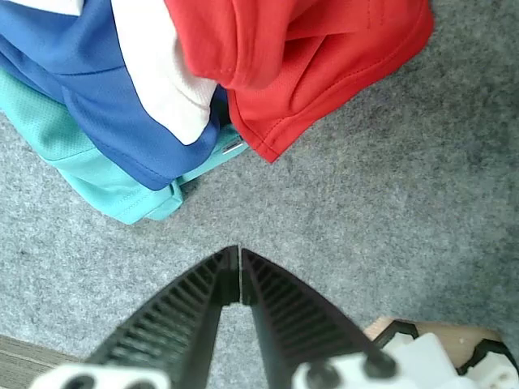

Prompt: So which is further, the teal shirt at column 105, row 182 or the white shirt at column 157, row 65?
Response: teal shirt

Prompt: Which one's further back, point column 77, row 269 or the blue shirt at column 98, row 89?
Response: point column 77, row 269

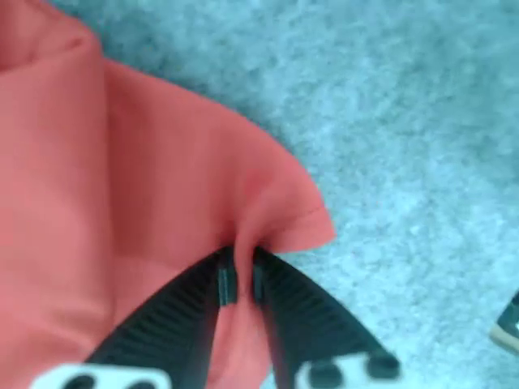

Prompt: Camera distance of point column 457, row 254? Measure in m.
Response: 0.123

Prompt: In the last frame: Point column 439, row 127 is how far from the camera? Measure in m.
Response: 0.101

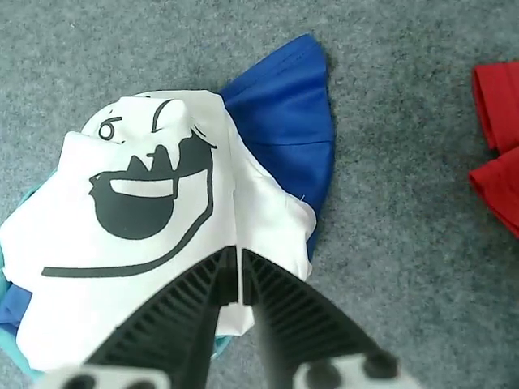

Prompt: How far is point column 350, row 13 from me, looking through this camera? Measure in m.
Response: 0.270

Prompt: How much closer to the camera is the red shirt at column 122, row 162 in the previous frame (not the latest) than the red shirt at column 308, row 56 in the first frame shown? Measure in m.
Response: 0.081

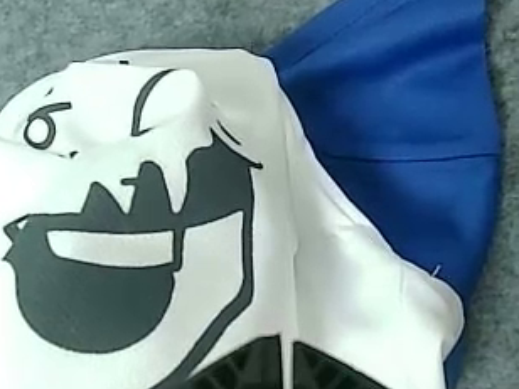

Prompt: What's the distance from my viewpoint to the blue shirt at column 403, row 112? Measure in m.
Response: 0.270

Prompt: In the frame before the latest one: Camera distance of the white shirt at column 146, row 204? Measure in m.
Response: 0.182

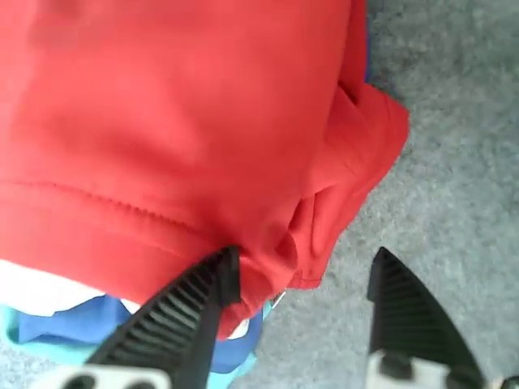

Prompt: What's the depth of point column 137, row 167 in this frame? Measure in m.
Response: 0.122

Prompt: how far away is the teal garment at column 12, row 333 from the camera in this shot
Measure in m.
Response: 0.196

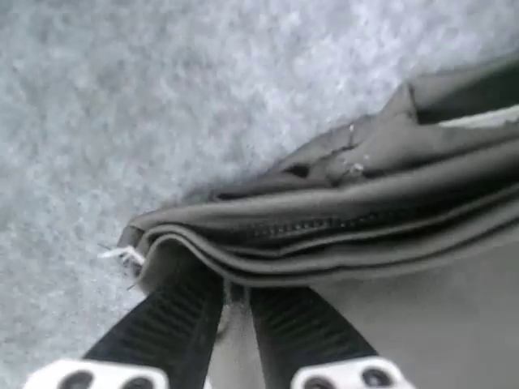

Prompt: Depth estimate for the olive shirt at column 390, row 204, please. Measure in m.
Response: 0.105

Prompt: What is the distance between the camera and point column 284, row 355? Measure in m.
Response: 0.084

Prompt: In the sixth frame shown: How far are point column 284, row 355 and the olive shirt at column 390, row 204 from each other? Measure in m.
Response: 0.051

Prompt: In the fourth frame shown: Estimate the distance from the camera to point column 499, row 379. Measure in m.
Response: 0.253

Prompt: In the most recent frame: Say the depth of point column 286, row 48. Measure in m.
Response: 0.094

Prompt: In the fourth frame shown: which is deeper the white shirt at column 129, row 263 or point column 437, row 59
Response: point column 437, row 59

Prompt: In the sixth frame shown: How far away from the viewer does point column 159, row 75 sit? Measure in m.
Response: 0.098

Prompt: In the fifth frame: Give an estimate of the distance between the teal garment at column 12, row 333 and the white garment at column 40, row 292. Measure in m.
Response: 0.054

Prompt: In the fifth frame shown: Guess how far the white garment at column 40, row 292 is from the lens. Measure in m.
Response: 0.166

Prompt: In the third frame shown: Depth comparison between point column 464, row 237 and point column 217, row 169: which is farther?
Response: point column 464, row 237

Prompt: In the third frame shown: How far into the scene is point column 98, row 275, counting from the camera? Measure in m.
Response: 0.169

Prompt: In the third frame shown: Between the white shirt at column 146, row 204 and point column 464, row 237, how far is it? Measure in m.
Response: 0.202

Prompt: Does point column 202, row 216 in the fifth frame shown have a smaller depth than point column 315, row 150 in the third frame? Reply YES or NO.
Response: YES.

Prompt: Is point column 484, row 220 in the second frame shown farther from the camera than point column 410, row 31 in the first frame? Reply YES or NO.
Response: NO.

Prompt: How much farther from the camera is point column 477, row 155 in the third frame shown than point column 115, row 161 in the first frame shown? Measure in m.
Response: 0.042

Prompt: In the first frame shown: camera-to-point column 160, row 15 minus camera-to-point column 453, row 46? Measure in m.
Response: -0.092

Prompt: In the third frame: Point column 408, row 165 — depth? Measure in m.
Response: 0.254

